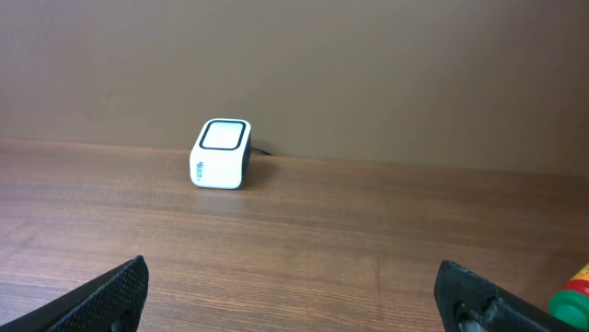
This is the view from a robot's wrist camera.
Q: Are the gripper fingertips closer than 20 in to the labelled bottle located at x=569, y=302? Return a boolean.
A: true
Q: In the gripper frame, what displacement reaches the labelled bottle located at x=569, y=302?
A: right by 9.9 in / down by 6.1 in / forward by 4.9 in
